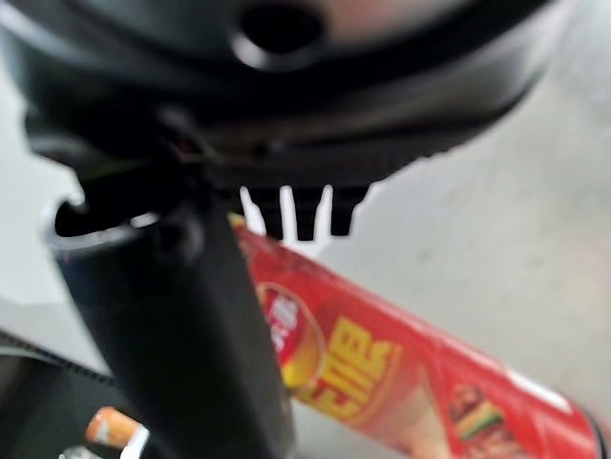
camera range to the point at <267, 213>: 11.9 cm
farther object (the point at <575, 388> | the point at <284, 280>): The point at <575, 388>
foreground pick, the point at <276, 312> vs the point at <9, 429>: The point at <276, 312>
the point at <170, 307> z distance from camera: 6.5 cm
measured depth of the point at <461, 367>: 13.1 cm
